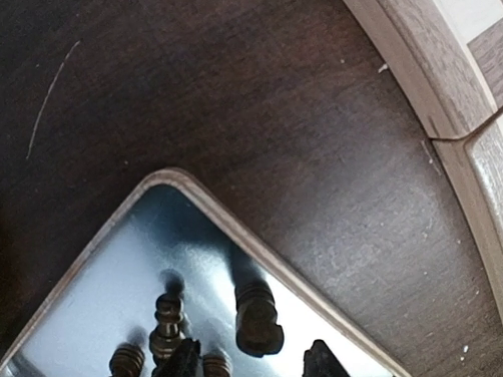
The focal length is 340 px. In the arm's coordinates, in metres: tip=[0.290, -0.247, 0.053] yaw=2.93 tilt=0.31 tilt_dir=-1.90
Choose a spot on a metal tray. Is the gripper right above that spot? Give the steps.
Metal tray: pixel (170, 233)
Spot straight below the gripper: (252, 337)
Offset right in the picture ≈ -0.031 m
Offset up in the picture ≈ 0.028 m
Picture right, in the arm's axes = (cos(yaw), sin(yaw)) = (cos(2.93), sin(2.93)) = (-0.978, 0.210)
Picture up, in the arm's axes = (-sin(yaw), cos(yaw)) = (-0.210, -0.978)
Move = offset right × picture right + offset up × picture up = -0.031 × (-0.978, 0.210) + 0.028 × (-0.210, -0.978) = (0.024, -0.034) m
Target = tip + move = (0.290, -0.247) + (0.024, -0.034) = (0.314, -0.281) m
Distance to move = √(0.024² + (-0.034)²) = 0.042 m
Lined up (within 0.02 m)? 0.042 ≥ 0.02, so no
